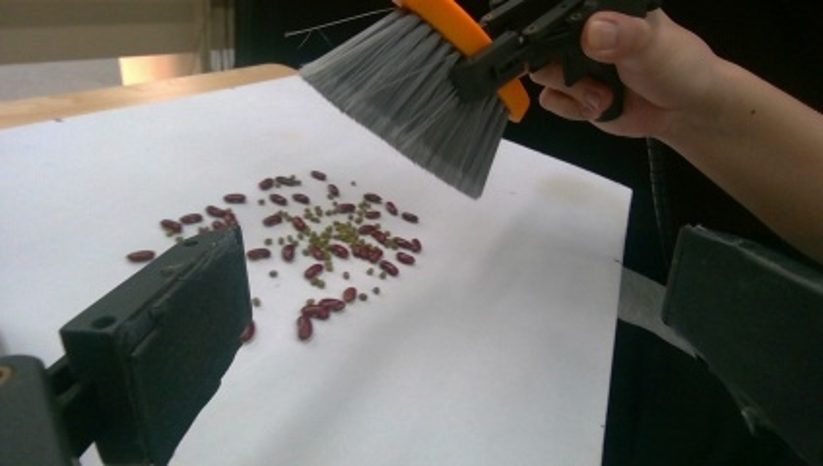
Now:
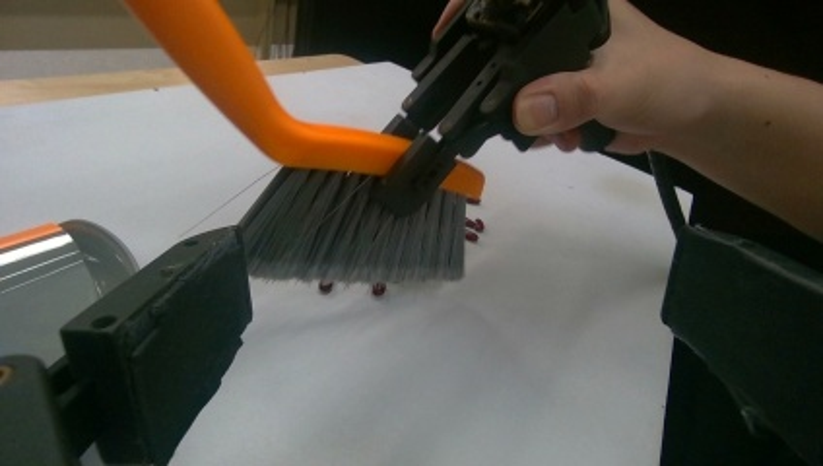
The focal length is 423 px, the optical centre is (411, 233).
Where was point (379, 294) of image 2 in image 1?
[307, 336]
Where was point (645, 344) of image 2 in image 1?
[585, 359]
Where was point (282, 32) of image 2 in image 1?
[221, 36]
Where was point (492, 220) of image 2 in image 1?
[429, 239]
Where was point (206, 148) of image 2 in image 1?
[118, 184]
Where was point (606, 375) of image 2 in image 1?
[546, 399]
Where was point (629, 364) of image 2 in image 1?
[569, 383]
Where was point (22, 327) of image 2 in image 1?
out of view
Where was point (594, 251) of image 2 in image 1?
[536, 261]
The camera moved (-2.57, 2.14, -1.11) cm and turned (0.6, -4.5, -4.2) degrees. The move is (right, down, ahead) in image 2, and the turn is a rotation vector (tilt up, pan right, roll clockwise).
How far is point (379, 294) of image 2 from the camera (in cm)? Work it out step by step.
In image 1: (307, 336)
Lens distortion: small
Without the rotation = (307, 336) rotated by (-0.6, 4.5, 4.2) degrees = (334, 332)
Parallax in x = 334 − 379 = -45 px
Pixels from centre = 334 − 411 = -77 px
Depth = (focal length × move right − pixels from centre × move ahead) ÷ parallax = (423 × (-2.57) − (-77) × (-1.11)) ÷ (-45) = (-1087.11 − 85.47) ÷ (-45) = -1172.58 ÷ (-45) = 26.1 cm
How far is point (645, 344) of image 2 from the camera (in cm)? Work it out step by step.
In image 1: (585, 359)
Lens distortion: small
Without the rotation = (585, 359) rotated by (-0.6, 4.5, 4.2) degrees = (615, 383)
Parallax in y = 383 − 344 = 39 px
Pixels from centre = 383 − 233 = 150 px
Depth = (focal length × move down − pixels from centre × move ahead) ÷ parallax = (423 × 2.14 − 150 × (-1.11)) ÷ 39 = (905.22 − (-166.5)) ÷ 39 = 1071.72 ÷ 39 = 27.5 cm
